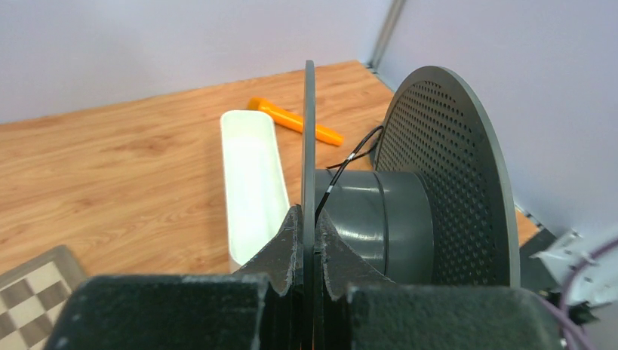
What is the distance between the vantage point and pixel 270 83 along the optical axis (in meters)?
0.877

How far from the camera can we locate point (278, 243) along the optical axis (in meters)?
0.101

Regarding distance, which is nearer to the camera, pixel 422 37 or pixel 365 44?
pixel 422 37

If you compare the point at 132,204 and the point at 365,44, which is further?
the point at 365,44

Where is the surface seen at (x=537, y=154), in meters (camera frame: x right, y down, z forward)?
(0.548, -0.050, 0.770)

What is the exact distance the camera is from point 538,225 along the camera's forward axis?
2.556 ft

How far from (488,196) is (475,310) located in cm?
8.9

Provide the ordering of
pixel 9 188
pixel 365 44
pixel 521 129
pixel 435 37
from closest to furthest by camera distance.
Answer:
pixel 9 188
pixel 521 129
pixel 435 37
pixel 365 44

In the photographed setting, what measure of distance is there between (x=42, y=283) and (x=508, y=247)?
55.8 cm

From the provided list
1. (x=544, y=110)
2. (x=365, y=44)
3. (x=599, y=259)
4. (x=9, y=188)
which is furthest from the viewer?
(x=365, y=44)

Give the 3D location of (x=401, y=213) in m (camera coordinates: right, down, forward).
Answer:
(0.044, 0.018, 0.155)

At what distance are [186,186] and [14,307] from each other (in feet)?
0.945

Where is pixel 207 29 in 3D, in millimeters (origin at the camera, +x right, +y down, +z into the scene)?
(-219, -315, 708)

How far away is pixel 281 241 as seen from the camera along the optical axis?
0.102m

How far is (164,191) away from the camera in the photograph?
59.9 centimetres

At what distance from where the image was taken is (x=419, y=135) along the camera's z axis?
0.167 metres

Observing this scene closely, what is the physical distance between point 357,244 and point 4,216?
61.3 cm

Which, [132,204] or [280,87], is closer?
[132,204]

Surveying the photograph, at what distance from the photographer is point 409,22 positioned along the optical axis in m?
0.945

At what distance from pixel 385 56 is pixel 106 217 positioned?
905 millimetres

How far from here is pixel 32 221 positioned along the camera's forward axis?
51.4cm

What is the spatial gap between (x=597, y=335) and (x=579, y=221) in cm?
25.9

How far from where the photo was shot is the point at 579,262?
393 mm
